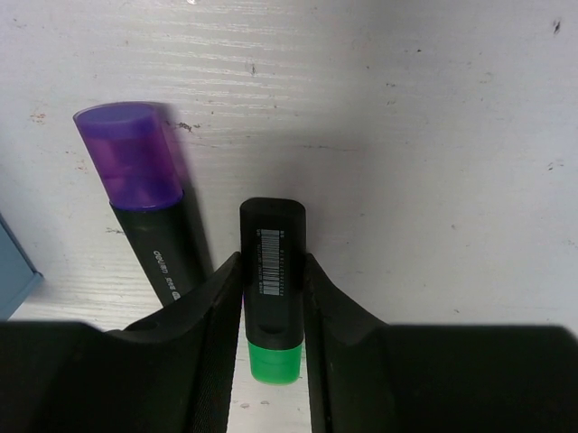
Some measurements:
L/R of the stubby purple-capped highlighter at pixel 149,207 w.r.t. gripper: Left
